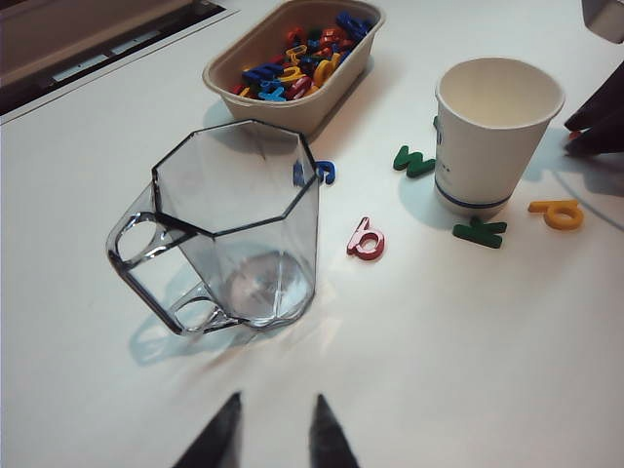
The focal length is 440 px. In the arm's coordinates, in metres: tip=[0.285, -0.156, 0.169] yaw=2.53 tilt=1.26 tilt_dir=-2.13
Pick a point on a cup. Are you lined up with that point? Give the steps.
Cup: at (499, 102)
Where the gripper would land if it went straight down: below the image
Offset right in the image ≈ 0.118 m
Offset up in the image ≈ 0.234 m
Image right, in the arm's axes = (cos(yaw), sin(yaw)) = (cos(2.53), sin(2.53)) = (-0.819, 0.574)
Image up, in the arm's axes = (-sin(yaw), cos(yaw)) = (-0.574, -0.819)
Move = offset right · image right + offset up · image up = 0.118 · (-0.819, 0.574) + 0.234 · (-0.574, -0.819) = (-0.231, -0.124) m
Target = tip + move = (0.285, -0.156) + (-0.231, -0.124) = (0.054, -0.280) m
Distance to move = √((-0.231)² + (-0.124)²) = 0.262 m
Lined up (within 0.02 m)? 0.262 ≥ 0.02, so no
